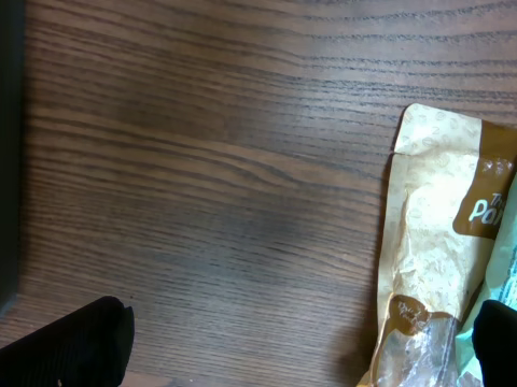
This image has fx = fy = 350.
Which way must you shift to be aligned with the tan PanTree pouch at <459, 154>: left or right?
Right.
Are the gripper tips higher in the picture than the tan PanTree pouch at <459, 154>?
No.
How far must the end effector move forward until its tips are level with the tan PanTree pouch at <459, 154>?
About 10.7 centimetres.
